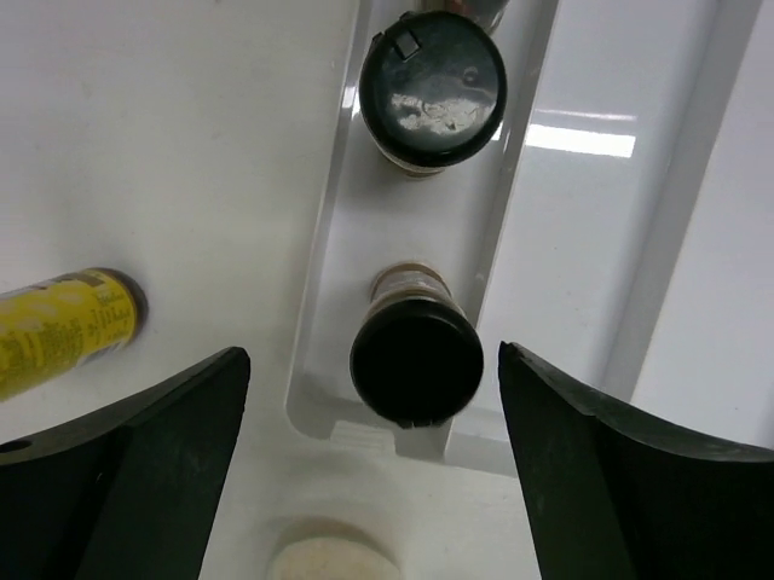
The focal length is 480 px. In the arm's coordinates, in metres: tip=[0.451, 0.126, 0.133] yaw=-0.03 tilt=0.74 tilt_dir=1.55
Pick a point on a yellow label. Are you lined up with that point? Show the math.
Yellow label: pixel (61, 323)
Going straight down, the gripper lands at: (372, 355)
Gap right in the picture ≈ -0.125 m
Gap up in the picture ≈ 0.003 m
Picture right, in the arm's axes = (cos(yaw), sin(yaw)) = (cos(-0.03), sin(-0.03)) = (1.000, -0.030)
Picture up, in the arm's axes = (-sin(yaw), cos(yaw)) = (0.030, 1.000)
Move = gap right * picture right + gap up * picture up = -0.125 * (1.000, -0.030) + 0.003 * (0.030, 1.000) = (-0.125, 0.007) m
New position = tip + move = (0.451, 0.126) + (-0.125, 0.007) = (0.326, 0.133) m
Length of the move = sqrt((-0.125)^2 + 0.007^2) = 0.125 m
Lined up (within 0.02 m)? 0.125 >= 0.02, so no
